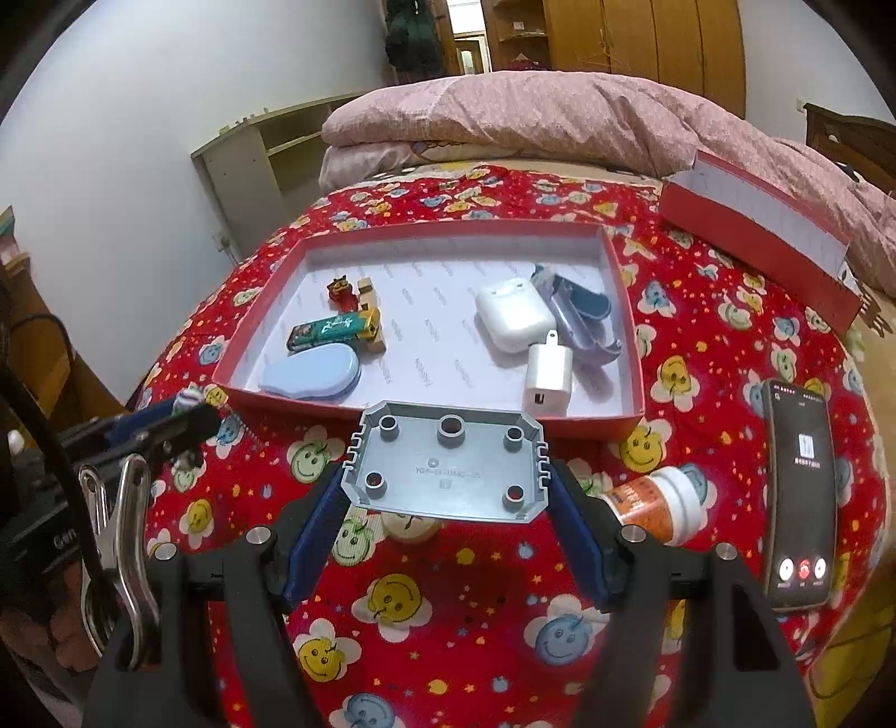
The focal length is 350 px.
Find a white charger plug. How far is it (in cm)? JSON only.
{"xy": [549, 373], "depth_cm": 18.0}
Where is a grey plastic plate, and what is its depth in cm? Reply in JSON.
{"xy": [448, 465], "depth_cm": 11.5}
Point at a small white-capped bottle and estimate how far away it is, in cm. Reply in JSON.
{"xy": [658, 504], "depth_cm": 12.1}
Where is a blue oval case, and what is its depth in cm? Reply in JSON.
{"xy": [314, 373], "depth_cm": 22.2}
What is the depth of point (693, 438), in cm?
16.5
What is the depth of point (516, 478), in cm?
11.2
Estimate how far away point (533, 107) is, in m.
0.543
